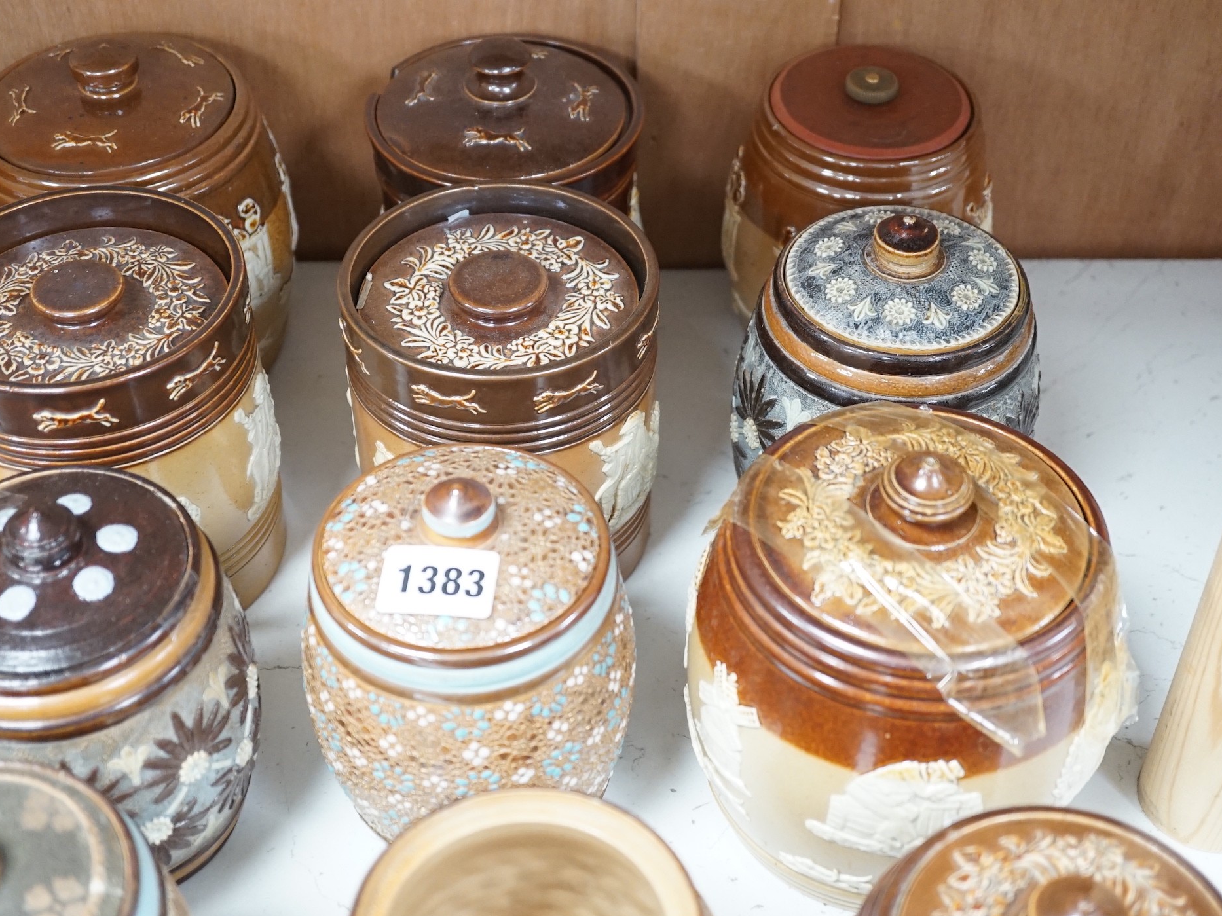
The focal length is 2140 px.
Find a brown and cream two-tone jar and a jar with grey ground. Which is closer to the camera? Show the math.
Brown and cream two-tone jar: pixel (898, 639), depth ≈ 67.1 cm
Jar with grey ground: pixel (887, 325), depth ≈ 79.4 cm
Depths: 67.1 < 79.4
Closer to the camera: brown and cream two-tone jar
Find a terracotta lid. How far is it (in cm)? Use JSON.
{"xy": [921, 530], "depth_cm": 68.7}
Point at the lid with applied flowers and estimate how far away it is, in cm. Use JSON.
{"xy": [54, 596], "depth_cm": 69.7}
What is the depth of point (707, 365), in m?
0.990
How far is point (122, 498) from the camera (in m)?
0.728
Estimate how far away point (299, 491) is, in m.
0.922
